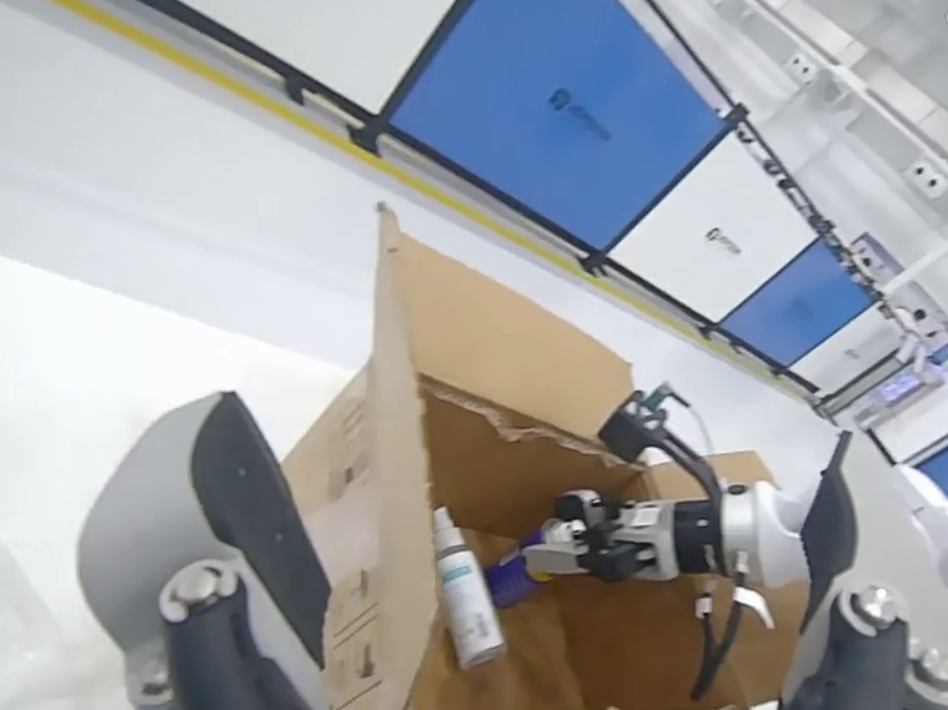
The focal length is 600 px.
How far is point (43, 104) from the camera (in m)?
1.35
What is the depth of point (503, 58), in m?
2.38
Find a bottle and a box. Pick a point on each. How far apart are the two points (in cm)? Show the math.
Bottle: pixel (475, 625), depth ~ 47.6 cm
Box: pixel (480, 401), depth ~ 45.2 cm
Gap in the image plane ~ 18.0 cm
Depth gap = 47.6 - 45.2 = 2.4 cm
Distance = sqrt(gap in the image plane**2 + depth gap**2) = sqrt(18.0**2 + 2.4**2) = 18.2 cm
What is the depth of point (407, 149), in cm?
259.8
